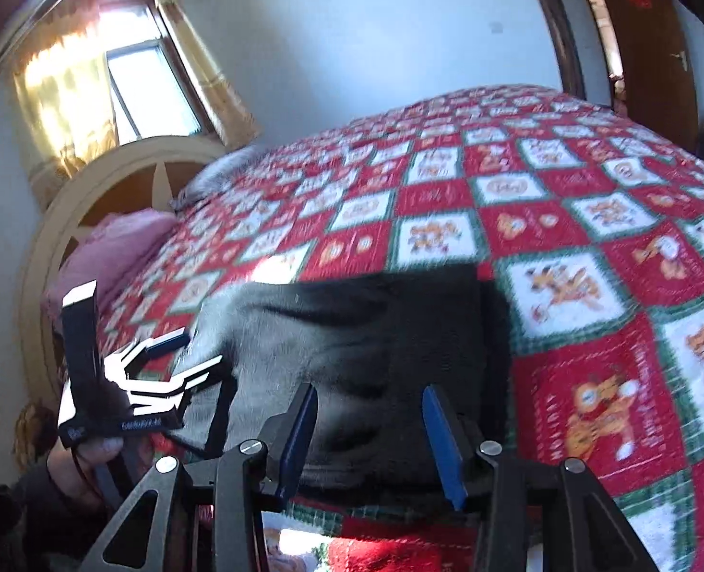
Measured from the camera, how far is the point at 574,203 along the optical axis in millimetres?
239

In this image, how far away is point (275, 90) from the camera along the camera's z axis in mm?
2062

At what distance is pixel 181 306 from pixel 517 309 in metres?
0.440

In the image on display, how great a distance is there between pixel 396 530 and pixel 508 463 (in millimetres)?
95

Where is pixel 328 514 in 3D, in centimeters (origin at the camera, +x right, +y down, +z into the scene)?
(-1.6, 13.1, 13.2)

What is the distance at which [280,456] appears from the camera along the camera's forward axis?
0.230 ft

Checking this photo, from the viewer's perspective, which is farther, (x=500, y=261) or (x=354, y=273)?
(x=354, y=273)

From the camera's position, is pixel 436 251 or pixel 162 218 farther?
pixel 162 218

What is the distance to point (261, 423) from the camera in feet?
0.564

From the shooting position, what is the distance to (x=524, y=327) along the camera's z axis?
0.535 ft

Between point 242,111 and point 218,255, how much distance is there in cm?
176.0

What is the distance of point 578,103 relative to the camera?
21.88 inches

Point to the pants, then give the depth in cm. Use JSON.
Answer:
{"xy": [365, 333], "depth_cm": 18.3}

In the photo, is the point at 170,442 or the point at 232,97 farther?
the point at 232,97

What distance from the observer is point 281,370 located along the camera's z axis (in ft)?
0.642

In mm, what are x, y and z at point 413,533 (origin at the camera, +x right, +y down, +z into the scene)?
(29, 121, 105)

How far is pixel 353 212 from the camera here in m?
0.393

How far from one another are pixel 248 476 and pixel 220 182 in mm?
1479
